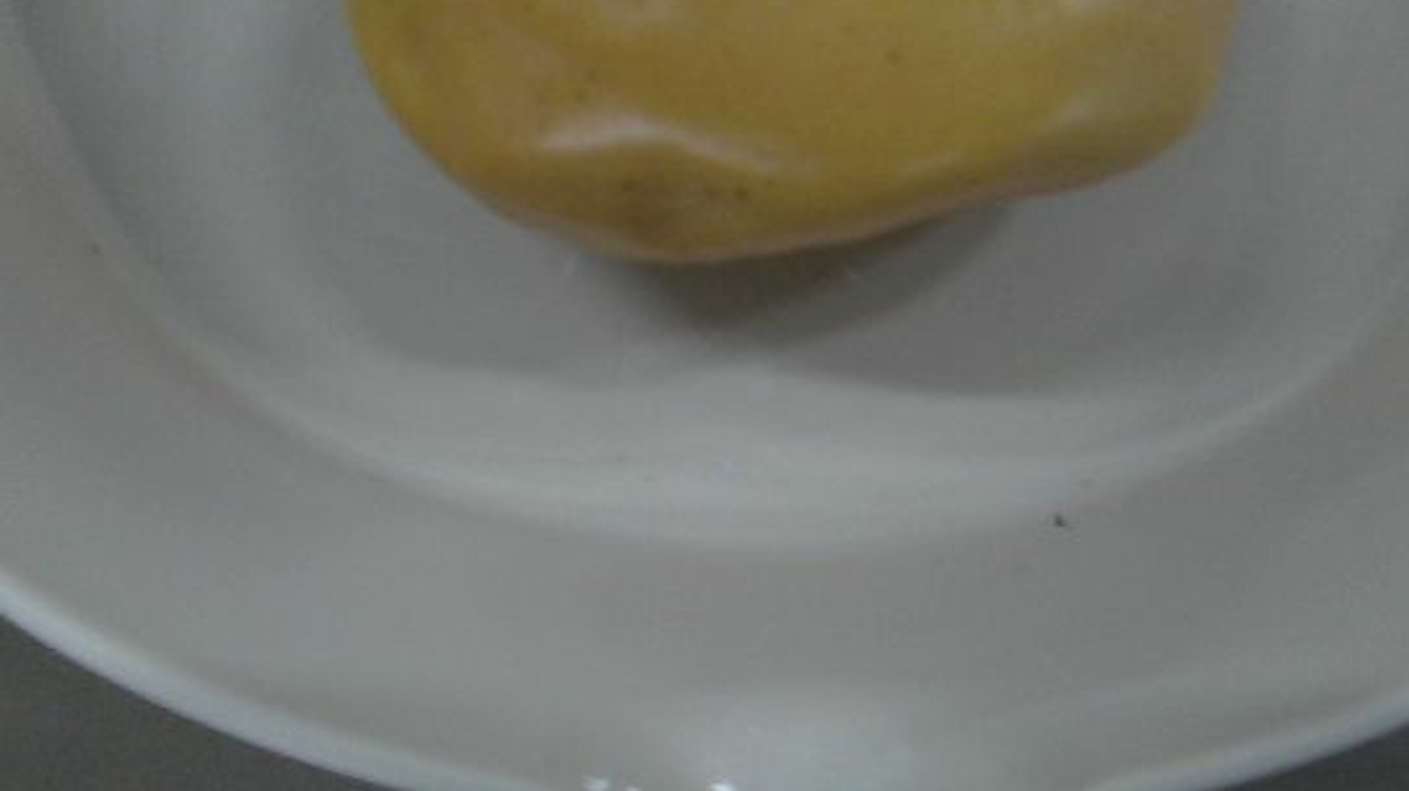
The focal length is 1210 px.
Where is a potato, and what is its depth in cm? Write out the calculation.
Position in the image: (662, 81)
Endpoints: (374, 81), (1215, 81)
Apparent size = 1215 - 374 = 841 px
Physical size: about 8.4 cm
Distance from the camera = focal length * physical size / apparent size = 1210 * 8.4 / 841 = 12.1 cm
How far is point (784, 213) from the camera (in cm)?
11.7
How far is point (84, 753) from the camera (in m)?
0.172
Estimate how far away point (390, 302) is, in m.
0.157
